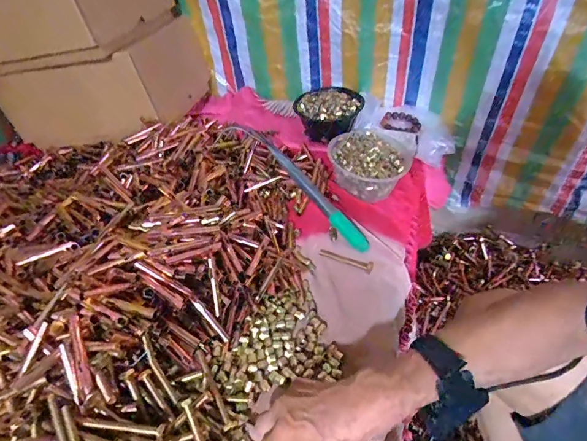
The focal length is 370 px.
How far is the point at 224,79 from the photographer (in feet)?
3.399

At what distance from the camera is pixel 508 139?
91.0 centimetres

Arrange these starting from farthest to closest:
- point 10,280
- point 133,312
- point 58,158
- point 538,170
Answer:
point 538,170, point 58,158, point 10,280, point 133,312

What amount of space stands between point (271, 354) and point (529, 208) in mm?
862

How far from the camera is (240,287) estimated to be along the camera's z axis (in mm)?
535

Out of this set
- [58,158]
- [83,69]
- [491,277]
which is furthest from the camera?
[491,277]

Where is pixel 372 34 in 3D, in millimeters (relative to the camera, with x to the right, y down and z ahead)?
(182, -426, 857)

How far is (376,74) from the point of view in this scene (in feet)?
3.027

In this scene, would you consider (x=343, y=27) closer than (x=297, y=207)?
No

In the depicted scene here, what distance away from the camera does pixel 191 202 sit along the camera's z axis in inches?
24.19

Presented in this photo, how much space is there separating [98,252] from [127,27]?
1.633 feet

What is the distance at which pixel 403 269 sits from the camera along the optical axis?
62.6 cm

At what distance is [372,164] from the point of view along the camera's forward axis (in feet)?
2.329

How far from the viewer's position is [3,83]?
80.7 cm

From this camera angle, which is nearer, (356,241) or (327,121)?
(356,241)

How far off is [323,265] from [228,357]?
0.219 m

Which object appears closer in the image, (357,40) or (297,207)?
(297,207)

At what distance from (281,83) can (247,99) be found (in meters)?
0.101

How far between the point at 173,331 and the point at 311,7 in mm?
739

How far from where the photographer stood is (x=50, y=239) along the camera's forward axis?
0.601 metres

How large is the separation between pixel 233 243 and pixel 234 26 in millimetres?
610

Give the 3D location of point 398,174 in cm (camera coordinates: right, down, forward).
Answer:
(20.1, -8.7, 71.4)

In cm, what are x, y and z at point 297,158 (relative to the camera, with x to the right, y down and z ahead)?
(1.0, -14.1, 84.4)
